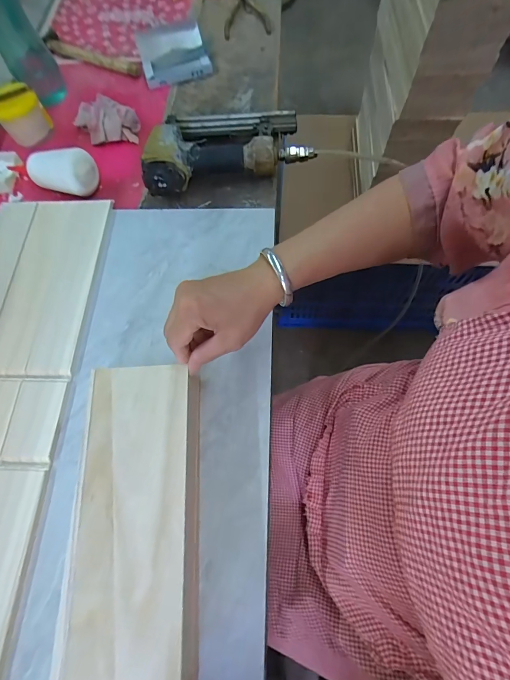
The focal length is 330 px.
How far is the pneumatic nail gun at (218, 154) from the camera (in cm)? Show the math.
Edge pixels: (144, 185), (315, 150)
Real span ≈ 27.1 cm
Span in pixels = √((315 − 144)² + (185 − 150)²) = 175 px
Depth = focal length × real span / span in pixels = 330 × 27.1 / 175 = 51.1 cm
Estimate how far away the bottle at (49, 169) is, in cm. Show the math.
Edge pixels: (0, 173), (99, 173)
Real span ≈ 15.7 cm
Span in pixels = 99 − 0 = 99 px
Depth = focal length × real span / span in pixels = 330 × 15.7 / 99 = 52.3 cm
